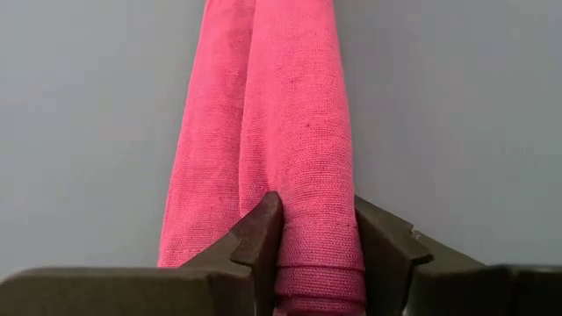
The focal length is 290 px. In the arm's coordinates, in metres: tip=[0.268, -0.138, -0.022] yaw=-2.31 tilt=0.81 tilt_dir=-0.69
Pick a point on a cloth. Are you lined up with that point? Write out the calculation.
Cloth: at (264, 143)
Spot straight below the gripper: (309, 210)
Offset right in the picture ≈ -0.017 m
Offset up in the picture ≈ 0.024 m
Picture right, in the arm's axes = (cos(yaw), sin(yaw)) = (cos(-2.31), sin(-2.31)) = (-0.674, -0.739)
Picture up, in the arm's axes = (-sin(yaw), cos(yaw)) = (0.739, -0.674)
Move = offset right * picture right + offset up * picture up = -0.017 * (-0.674, -0.739) + 0.024 * (0.739, -0.674) = (0.029, -0.004) m
Goal = tip + move = (0.268, -0.138) + (0.029, -0.004) = (0.297, -0.142) m
Distance to move = sqrt(0.029^2 + (-0.004)^2) = 0.029 m
Lined up (within 0.02 m)? 0.029 >= 0.02, so no
